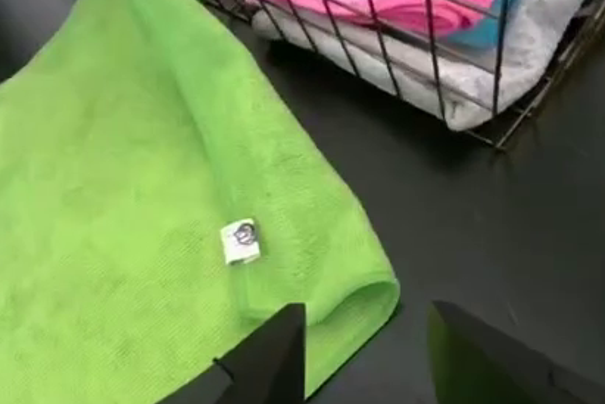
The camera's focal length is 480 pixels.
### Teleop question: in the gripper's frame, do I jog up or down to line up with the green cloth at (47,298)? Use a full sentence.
In the gripper's frame, the vertical direction toward the green cloth at (47,298) is down.

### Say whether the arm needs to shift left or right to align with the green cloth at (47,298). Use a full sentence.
With respect to the fingers, the green cloth is located on the left.

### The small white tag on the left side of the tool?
yes

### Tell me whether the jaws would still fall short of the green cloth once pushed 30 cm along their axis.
no

